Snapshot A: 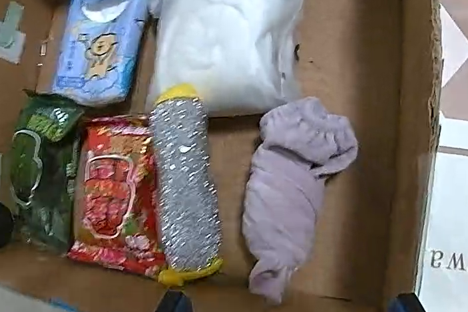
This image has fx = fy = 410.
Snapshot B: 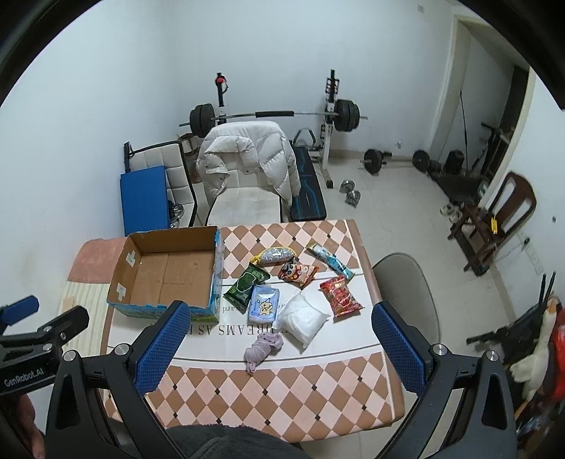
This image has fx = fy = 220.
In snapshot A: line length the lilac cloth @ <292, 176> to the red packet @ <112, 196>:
12.7 cm
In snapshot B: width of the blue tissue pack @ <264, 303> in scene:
7.4 cm
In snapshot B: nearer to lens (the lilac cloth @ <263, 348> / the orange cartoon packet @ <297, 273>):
the lilac cloth
